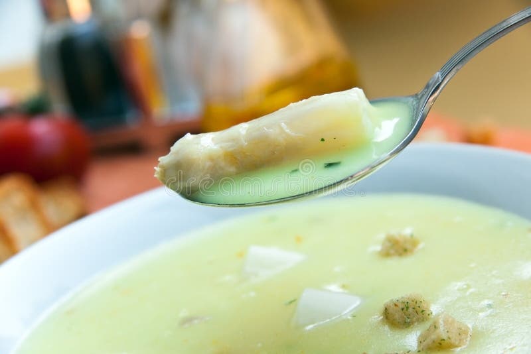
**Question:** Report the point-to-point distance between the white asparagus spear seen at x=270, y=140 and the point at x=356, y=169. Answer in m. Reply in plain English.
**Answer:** Somewhere around 0.021 m.

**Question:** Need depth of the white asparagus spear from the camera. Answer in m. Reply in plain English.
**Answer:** The white asparagus spear sits about 0.221 m away.

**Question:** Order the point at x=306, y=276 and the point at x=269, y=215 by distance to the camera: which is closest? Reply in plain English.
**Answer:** The point at x=306, y=276, it seems.

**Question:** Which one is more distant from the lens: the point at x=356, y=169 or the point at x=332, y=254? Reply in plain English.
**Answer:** The point at x=332, y=254 is farther.

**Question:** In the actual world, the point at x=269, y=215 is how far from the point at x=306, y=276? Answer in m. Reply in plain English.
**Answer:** Close to 0.046 m.

